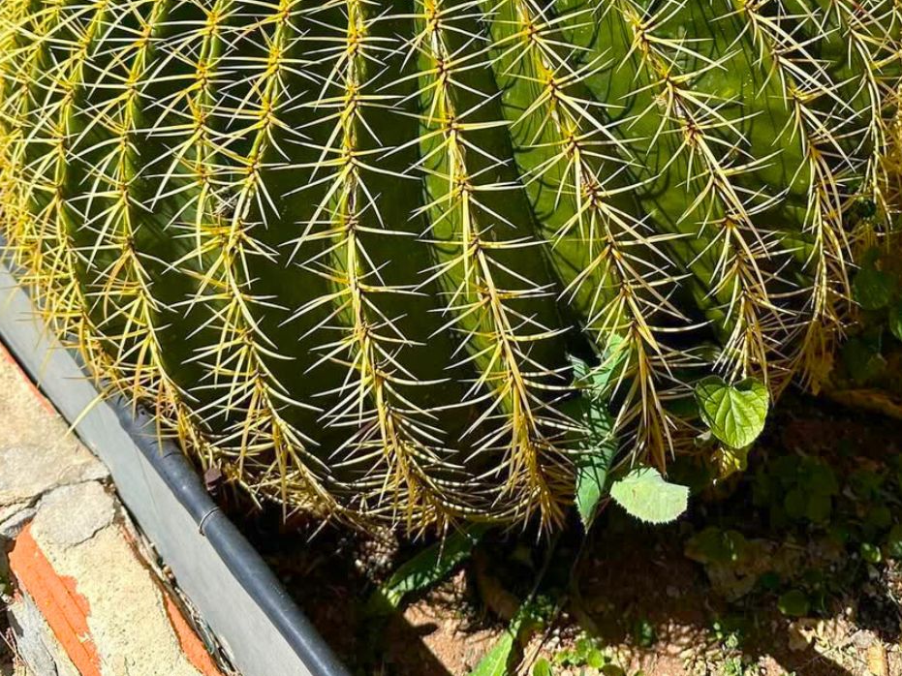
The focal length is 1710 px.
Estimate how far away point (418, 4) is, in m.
1.023
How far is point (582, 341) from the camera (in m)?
1.076
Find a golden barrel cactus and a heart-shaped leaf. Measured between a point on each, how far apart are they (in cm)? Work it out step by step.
Golden barrel cactus: pixel (451, 66), depth ≈ 100.9 cm
Heart-shaped leaf: pixel (732, 410), depth ≈ 109.2 cm
Offset in the image plane ≈ 27.9 cm
Depth offset = 109.2 - 100.9 = 8.3 cm
Distance = √(offset in the image plane² + depth offset²) = √(27.9² + 8.3²) = 29.1 cm
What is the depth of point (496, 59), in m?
1.027
